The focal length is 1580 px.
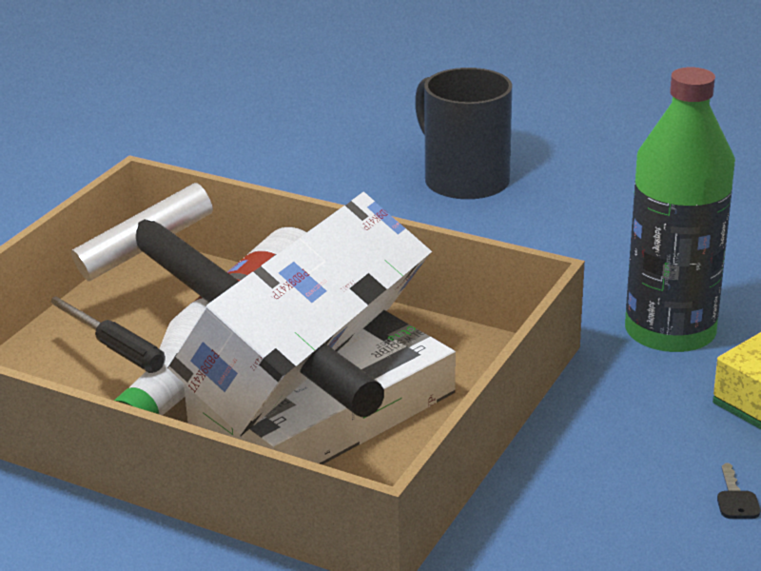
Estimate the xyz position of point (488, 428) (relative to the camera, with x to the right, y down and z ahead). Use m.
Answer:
(0.071, 0.094, 1.038)

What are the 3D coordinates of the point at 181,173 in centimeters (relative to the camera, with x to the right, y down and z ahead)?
(-16.1, -9.0, 128.0)

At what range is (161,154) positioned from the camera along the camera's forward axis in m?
1.48

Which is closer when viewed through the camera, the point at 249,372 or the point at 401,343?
the point at 249,372

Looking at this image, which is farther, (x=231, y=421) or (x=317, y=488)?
(x=231, y=421)

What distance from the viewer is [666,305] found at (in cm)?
115.8

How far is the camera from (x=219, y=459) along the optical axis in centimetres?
97.7

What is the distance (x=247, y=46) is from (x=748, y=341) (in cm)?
76.3

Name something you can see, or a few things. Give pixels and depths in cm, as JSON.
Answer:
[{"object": "key", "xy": [736, 499], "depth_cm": 102.5}, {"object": "hammer", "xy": [212, 283], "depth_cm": 111.0}]

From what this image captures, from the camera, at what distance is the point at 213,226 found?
1.29 metres

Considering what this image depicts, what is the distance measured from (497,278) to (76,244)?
33.7 cm

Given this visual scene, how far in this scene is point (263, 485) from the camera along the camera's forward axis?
97.0 cm

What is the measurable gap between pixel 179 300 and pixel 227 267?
0.06 metres

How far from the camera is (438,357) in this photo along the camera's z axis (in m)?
1.11

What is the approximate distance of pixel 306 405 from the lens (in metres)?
1.06

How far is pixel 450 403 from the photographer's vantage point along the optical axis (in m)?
1.12

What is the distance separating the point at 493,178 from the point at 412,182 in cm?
7.8
